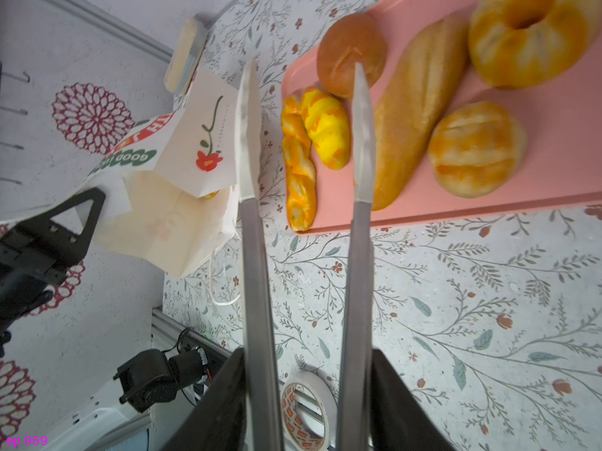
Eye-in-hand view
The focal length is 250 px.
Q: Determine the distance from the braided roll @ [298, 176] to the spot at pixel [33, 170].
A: 65.3 cm.
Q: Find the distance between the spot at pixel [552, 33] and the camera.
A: 18.1 cm.
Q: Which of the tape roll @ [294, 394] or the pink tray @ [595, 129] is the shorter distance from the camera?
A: The pink tray.
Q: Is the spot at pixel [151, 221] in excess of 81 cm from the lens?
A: Nope.
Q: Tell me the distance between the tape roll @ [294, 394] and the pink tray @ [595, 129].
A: 45.4 cm.
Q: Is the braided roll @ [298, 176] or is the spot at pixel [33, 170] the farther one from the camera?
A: The spot at pixel [33, 170].
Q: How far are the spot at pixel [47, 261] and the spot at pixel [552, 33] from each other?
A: 51.2 cm.
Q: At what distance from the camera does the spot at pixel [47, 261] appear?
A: 28.8 cm.
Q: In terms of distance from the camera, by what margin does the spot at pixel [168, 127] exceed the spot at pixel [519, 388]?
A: 11.1 cm.
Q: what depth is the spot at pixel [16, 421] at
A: 59.5 cm.
